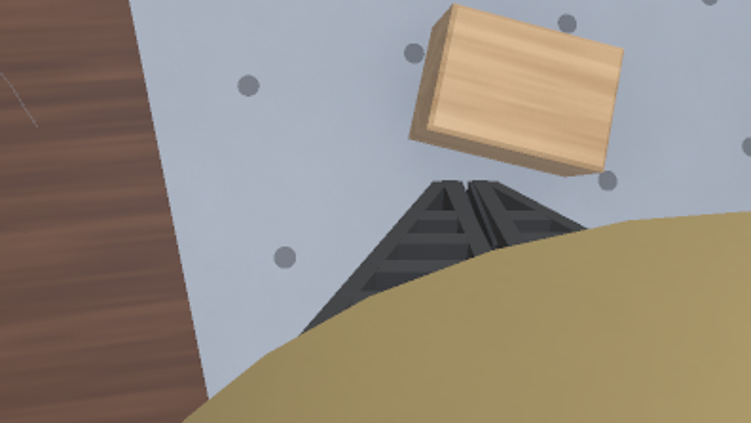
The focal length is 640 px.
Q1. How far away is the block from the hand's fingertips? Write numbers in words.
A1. Seven centimetres.

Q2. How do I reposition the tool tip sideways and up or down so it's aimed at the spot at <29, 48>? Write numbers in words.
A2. Left: eleven centimetres, up: zero centimetres.

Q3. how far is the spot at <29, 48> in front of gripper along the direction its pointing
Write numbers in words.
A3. Nine centimetres.

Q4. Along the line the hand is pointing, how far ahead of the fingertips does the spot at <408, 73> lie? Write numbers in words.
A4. Nine centimetres.

